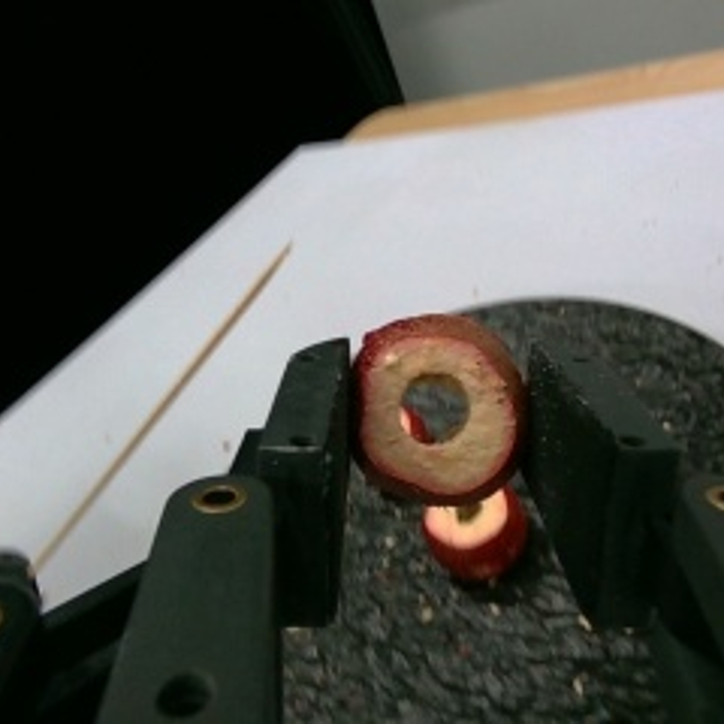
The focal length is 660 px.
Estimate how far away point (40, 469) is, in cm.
40.9
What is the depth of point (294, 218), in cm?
52.3
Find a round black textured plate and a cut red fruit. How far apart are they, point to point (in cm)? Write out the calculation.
Round black textured plate: pixel (441, 650), depth ≈ 18.5 cm
Cut red fruit: pixel (478, 535), depth ≈ 18.4 cm
Offset across the image ≈ 3.4 cm
Depth offset = 18.5 − 18.4 = 0.1 cm
Total distance = √(offset across the image² + depth offset²) = √(3.4² + 0.1²) = 3.4 cm
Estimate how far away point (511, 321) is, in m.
0.259
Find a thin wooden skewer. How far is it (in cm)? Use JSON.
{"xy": [273, 266], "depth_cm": 47.0}
